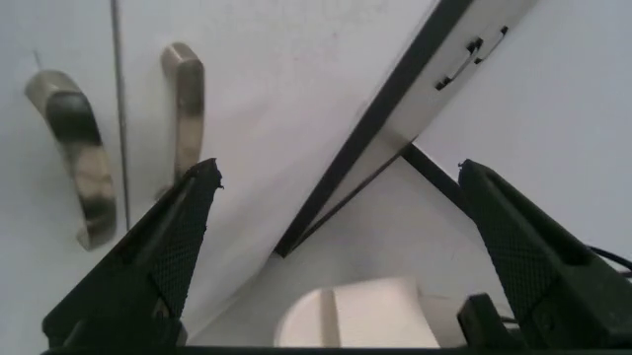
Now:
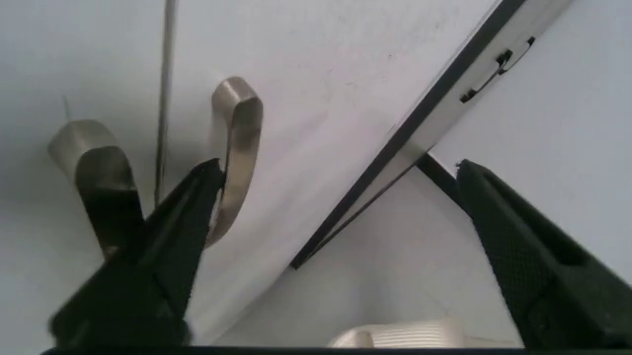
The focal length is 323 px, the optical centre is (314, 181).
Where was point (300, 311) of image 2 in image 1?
[287, 298]
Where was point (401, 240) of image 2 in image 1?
[385, 227]
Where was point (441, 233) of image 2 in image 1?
[425, 219]
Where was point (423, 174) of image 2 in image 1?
[406, 163]
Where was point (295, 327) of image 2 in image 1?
[283, 314]
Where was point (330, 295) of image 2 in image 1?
[316, 282]
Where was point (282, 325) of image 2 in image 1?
[270, 312]
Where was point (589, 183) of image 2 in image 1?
[562, 163]
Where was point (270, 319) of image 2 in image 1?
[257, 307]
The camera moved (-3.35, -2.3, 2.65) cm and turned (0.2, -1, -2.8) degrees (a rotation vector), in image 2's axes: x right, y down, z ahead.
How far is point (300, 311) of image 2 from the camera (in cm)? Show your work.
Match in image 1: (287, 298)
Lens distortion: small
Corrected for the turn = (287, 298) rotated by (-0.2, 1, 2.8) degrees = (287, 298)
Disparity in x = 287 − 300 = -13 px
Pixels from centre = 287 − 314 = -27 px
Depth = (focal length × move right − pixels from centre × move ahead) / disparity = (323 × (-3.35) − (-27) × 2.65) / (-13) = (-1082.05 − (-71.55)) / (-13) = -1010.5 / (-13) = 77.7 cm
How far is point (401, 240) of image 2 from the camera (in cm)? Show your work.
Match in image 1: (385, 227)
Lens distortion: small
Corrected for the turn = (385, 227) rotated by (-0.2, 1, 2.8) degrees = (389, 232)
Disparity in x = 389 − 401 = -12 px
Pixels from centre = 389 − 314 = 75 px
Depth = (focal length × move right − pixels from centre × move ahead) / disparity = (323 × (-3.35) − 75 × 2.65) / (-12) = (-1082.05 − 198.75) / (-12) = -1280.8 / (-12) = 106.7 cm
